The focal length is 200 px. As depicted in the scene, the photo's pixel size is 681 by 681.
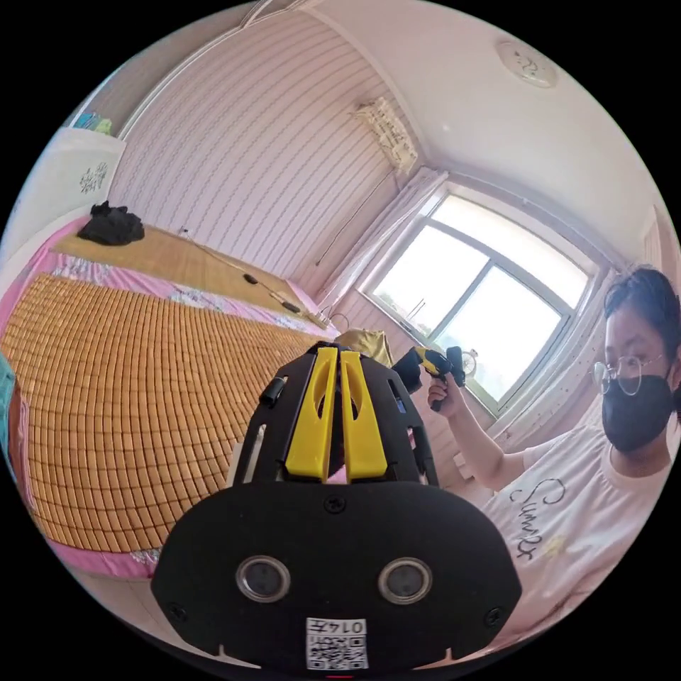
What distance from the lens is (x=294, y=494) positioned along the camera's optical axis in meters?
0.048

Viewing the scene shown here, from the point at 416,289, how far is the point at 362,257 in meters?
1.048

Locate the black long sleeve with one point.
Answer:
[112, 225]

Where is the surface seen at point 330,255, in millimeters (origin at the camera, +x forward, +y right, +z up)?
(3164, -198, 1523)

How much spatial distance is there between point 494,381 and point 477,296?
127.2cm

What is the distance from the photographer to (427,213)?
3.047 m

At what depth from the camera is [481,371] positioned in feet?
7.861

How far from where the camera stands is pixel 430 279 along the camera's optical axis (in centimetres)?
293.4

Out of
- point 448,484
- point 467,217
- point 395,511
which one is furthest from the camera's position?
point 467,217

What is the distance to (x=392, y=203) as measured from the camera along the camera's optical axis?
9.722 feet

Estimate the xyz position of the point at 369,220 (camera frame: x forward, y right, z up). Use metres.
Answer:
(3.077, 0.477, 2.202)

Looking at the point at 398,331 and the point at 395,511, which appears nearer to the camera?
the point at 395,511

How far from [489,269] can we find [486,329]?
3.249 feet

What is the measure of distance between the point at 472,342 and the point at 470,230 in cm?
202.6

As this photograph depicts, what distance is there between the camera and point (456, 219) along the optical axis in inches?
112.86

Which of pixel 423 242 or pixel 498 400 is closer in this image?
pixel 498 400

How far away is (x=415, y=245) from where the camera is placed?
315.4 centimetres

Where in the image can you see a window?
(482, 305)

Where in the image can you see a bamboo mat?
[135, 383]

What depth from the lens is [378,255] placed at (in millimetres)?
3230
